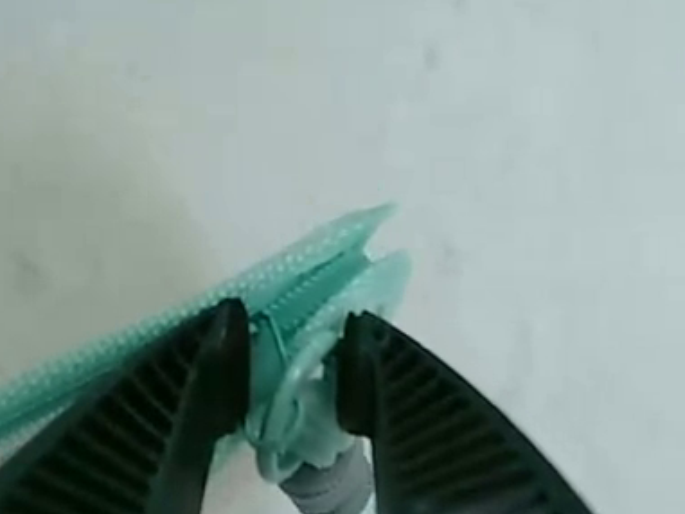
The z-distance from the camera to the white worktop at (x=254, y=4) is 31.3 cm.
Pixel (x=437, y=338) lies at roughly 30.9 cm from the camera.
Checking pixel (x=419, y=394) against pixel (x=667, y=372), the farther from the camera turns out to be pixel (x=667, y=372).
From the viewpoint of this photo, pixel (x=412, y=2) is 31.7 cm away.
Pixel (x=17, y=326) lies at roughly 29.8 cm from the camera.
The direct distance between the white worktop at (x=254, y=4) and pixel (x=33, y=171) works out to 10.7 cm.
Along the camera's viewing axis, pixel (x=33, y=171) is 30.3 cm out.
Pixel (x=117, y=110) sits 30.7 cm from the camera.
